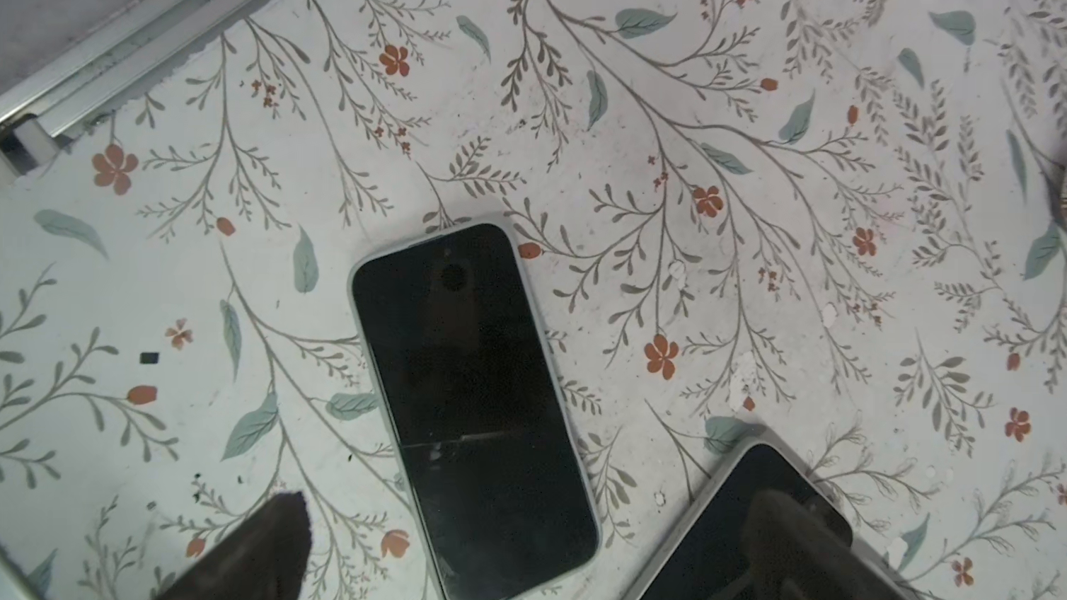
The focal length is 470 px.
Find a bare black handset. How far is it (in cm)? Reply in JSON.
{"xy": [448, 321], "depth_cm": 20.3}
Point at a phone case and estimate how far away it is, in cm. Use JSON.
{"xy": [472, 224], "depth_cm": 20.7}
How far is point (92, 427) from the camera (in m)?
0.188
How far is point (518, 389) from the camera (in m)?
0.206
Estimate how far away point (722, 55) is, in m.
0.244
